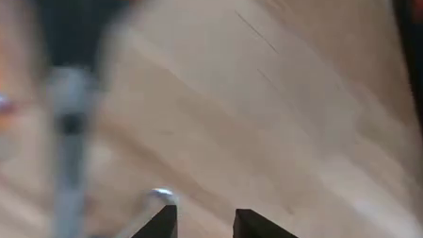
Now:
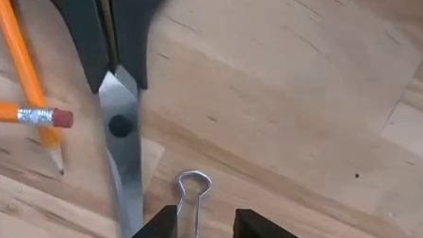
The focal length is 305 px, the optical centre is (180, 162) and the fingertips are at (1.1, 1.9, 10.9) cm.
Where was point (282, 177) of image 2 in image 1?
[225, 201]
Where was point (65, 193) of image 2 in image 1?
[0, 182]
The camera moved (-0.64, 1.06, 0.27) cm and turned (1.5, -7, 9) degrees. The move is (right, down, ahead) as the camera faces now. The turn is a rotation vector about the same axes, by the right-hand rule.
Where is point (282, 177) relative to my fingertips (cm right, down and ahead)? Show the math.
Same point in image 1: (225, 201)
Lens distortion: small
With the camera's turn undone = (225, 201) rotated by (-1.5, 7, -9) degrees = (270, 200)
Parallax in y = 200 - 177 = 23 px
Pixels from centre = 200 - 162 = 38 px
Depth = (focal length * move down - pixels from centre * move ahead) / parallax = (305 * 1.06 - 38 * 0.27) / 23 = (323.3 - 10.26) / 23 = 313.04 / 23 = 13.6 cm
Right of the camera = (x - centre x) * depth / focal length = (282 - 180) * 13.6 / 305 = 4.5 cm
Down from the camera = (y - centre y) * depth / focal length = (177 - 162) * 13.6 / 305 = 0.7 cm
From the fingertips = (right, down, depth) - fingertips = (4.5, 0.7, 13.6) - (1.1, 1.9, 10.9) = (3.4, -1.2, 2.7) cm
Is that point where the fingertips would close? no
